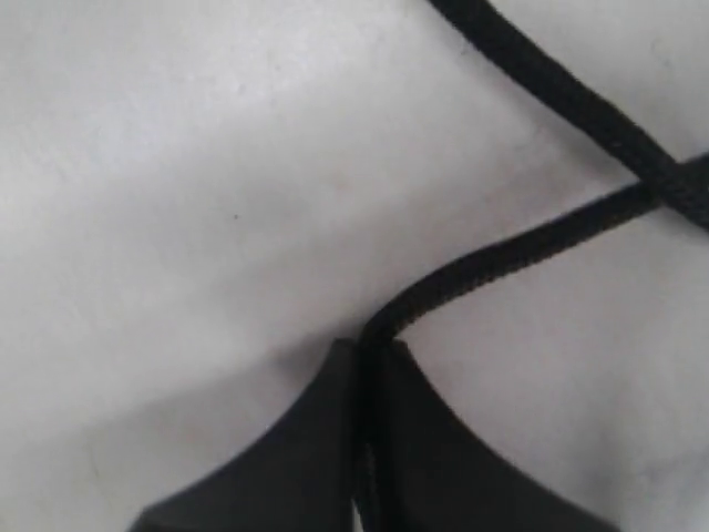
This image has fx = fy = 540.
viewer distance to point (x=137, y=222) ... 11.9 centimetres.
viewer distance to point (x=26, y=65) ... 11.1 centimetres.
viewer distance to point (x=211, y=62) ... 11.1 centimetres.
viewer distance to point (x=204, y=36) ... 11.0 centimetres.
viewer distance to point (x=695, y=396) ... 12.6 centimetres.
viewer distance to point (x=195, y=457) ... 13.2 centimetres.
